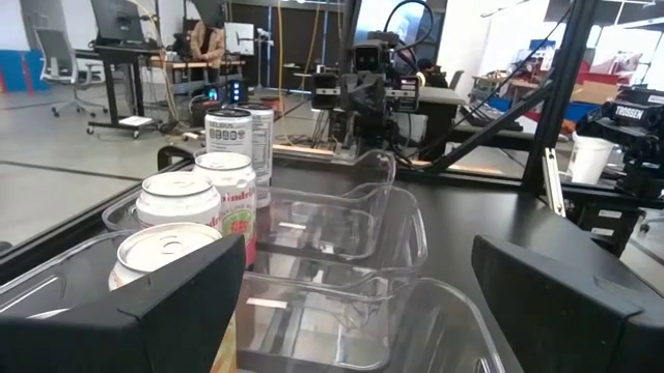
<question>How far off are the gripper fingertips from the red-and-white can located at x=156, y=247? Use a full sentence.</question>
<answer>From the end effector fingertips to the red-and-white can located at x=156, y=247 it is 13.4 centimetres.</answer>
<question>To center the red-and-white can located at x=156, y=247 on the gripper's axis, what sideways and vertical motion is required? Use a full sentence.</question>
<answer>To line the gripper up with the red-and-white can located at x=156, y=247 in its own frame, it should move 11.0 centimetres left and 3.8 centimetres down.</answer>
